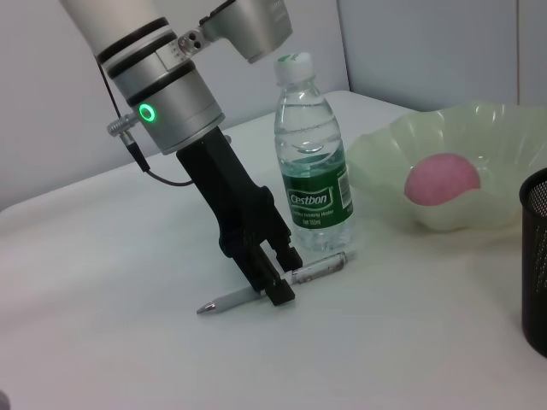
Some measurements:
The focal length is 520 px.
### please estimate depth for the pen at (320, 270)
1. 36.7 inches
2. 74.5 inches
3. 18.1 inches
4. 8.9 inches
3

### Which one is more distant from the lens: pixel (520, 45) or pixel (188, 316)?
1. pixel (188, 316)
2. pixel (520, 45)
2

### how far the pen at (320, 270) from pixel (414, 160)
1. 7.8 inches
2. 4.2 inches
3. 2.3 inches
1

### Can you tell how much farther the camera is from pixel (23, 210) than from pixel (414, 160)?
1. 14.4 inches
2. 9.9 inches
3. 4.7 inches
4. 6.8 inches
4

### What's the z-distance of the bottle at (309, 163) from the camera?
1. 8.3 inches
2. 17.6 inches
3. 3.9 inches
2

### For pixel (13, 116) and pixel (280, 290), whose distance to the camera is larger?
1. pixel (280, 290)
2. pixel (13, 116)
2

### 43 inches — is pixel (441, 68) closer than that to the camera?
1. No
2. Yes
2

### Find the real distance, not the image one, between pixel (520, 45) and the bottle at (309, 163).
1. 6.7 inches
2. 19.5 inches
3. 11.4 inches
3

